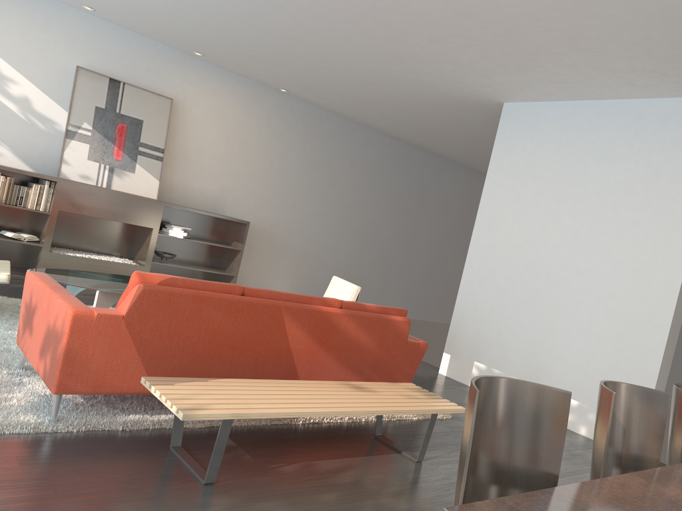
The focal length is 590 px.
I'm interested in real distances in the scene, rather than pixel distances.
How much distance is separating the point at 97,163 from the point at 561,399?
6.53 meters

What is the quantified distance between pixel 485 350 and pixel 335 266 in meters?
4.17

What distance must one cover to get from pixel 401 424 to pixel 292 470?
1.46m

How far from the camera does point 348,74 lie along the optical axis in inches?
276

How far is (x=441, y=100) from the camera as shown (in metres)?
7.18

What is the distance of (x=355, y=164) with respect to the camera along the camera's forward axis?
995 cm

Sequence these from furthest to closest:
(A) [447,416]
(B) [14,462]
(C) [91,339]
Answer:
(A) [447,416]
(C) [91,339]
(B) [14,462]

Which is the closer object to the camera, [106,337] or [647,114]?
[106,337]

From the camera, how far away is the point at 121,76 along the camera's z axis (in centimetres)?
737

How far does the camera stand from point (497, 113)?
23.5ft

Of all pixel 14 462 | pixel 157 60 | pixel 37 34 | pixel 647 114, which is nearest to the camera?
pixel 14 462

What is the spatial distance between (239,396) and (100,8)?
5529 millimetres

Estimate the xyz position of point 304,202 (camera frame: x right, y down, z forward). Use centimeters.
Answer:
(-59, -76, 943)

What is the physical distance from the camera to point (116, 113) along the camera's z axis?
23.6ft

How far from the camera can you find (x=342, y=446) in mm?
3647

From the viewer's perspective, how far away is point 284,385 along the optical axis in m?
3.38

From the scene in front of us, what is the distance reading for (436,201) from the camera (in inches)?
448

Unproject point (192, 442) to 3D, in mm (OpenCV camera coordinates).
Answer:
(-797, 1036, 3176)

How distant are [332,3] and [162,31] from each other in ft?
9.78

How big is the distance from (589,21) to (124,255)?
18.1ft

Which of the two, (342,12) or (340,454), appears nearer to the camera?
(340,454)

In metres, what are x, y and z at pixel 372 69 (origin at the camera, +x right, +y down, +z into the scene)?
(0.35, -2.01, 6.57)

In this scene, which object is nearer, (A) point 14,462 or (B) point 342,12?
(A) point 14,462
